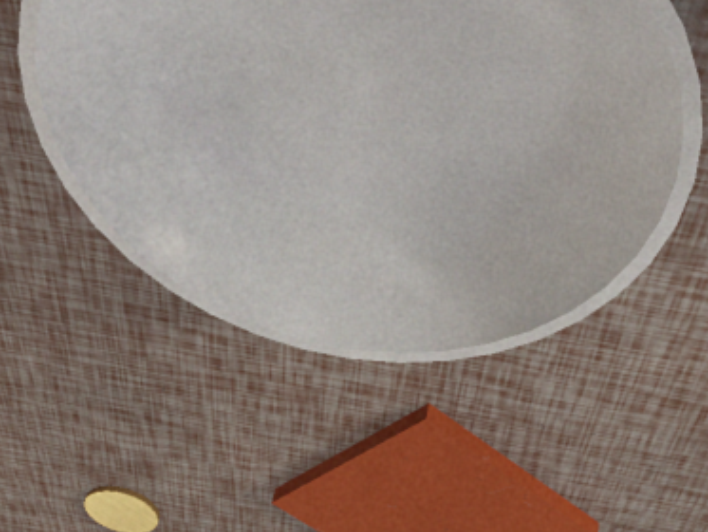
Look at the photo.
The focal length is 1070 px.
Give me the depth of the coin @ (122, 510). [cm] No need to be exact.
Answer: The camera is separated from the coin @ (122, 510) by 33 centimetres.
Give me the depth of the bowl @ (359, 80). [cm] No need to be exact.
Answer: The camera is separated from the bowl @ (359, 80) by 20 centimetres.
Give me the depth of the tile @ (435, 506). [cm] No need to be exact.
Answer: The camera is separated from the tile @ (435, 506) by 30 centimetres.
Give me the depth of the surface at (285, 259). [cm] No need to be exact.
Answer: The camera is separated from the surface at (285, 259) by 23 centimetres.
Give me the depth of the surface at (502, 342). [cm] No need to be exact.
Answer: The camera is separated from the surface at (502, 342) by 21 centimetres.
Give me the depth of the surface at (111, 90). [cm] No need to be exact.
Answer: The camera is separated from the surface at (111, 90) by 20 centimetres.
